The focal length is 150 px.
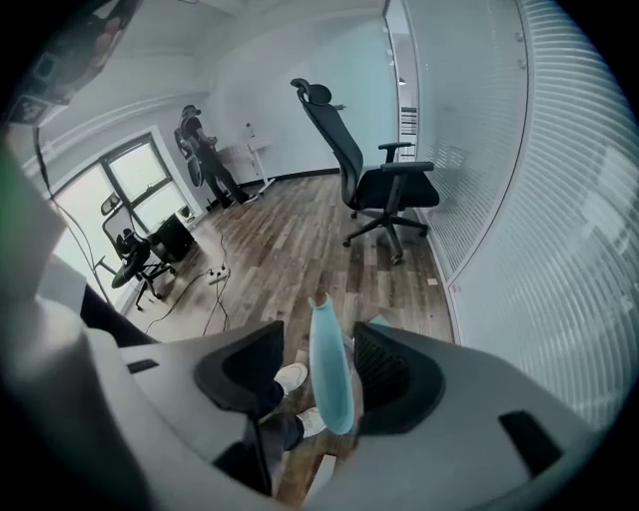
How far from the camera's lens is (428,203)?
0.705 metres

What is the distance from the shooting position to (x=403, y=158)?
216.1 cm

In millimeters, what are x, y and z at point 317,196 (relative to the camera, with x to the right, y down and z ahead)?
(-32, -762, 2008)

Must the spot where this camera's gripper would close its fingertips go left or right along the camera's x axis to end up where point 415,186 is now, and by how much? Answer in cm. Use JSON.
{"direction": "right", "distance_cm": 58.2}

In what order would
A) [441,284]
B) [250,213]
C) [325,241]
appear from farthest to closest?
[250,213] > [325,241] > [441,284]

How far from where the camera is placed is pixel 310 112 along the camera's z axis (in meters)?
0.560

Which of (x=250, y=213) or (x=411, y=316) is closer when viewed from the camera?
(x=411, y=316)

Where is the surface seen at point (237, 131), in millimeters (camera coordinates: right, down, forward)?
(-1500, -2187, 2092)

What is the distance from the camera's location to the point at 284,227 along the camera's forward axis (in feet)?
5.261

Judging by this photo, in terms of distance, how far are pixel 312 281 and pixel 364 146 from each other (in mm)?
2246

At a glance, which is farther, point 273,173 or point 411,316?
point 273,173

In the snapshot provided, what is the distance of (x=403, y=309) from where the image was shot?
0.760m

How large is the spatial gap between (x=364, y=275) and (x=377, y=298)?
18.6 centimetres

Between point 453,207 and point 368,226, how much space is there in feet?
1.986

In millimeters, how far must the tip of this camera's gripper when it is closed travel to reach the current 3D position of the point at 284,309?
909

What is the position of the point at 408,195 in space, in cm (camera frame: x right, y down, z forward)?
(49.1, -30.6, 72.2)

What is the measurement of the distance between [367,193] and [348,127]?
6.076 feet

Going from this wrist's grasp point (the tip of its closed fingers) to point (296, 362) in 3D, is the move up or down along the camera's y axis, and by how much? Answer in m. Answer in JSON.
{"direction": "down", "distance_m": 0.550}

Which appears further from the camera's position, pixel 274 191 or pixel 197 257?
pixel 274 191

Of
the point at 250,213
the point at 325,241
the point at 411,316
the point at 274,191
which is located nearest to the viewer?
the point at 411,316

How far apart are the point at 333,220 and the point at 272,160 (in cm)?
199.7

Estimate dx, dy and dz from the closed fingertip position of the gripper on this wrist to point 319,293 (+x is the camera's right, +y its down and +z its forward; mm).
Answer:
(5, 231, 856)

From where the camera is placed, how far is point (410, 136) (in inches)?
74.34

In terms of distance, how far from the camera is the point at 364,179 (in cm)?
100.4

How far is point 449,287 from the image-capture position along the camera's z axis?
0.717 meters

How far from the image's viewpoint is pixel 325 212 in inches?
65.52

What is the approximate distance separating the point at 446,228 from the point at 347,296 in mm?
814
